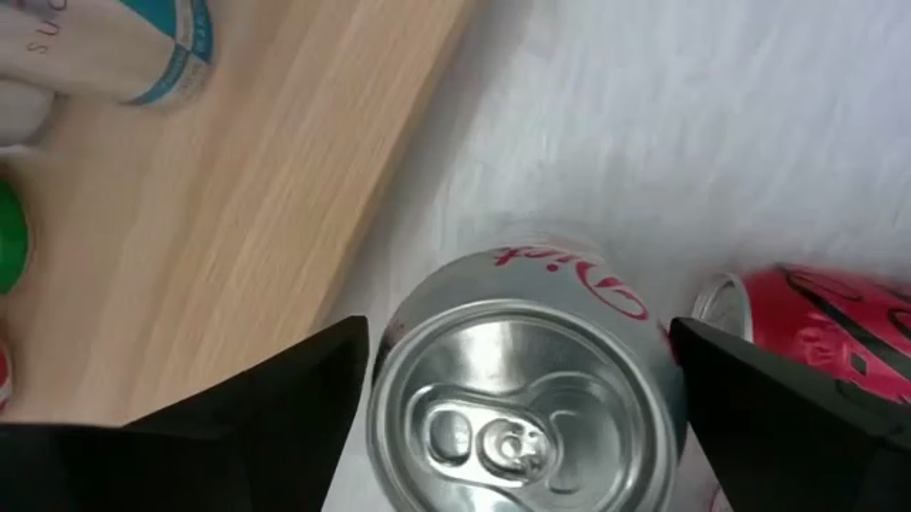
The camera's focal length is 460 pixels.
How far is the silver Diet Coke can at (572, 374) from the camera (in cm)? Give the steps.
Actual size ≈ 5.9 cm
Edge pixels: (373, 374), (681, 374)
Size in the image = 681 − 373 = 308 px
Depth = focal length × actual size ÷ size in the image = 460 × 5.9 ÷ 308 = 8.8 cm
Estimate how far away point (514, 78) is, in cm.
19.0
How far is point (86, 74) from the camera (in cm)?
13.3
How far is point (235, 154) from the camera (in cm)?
17.0
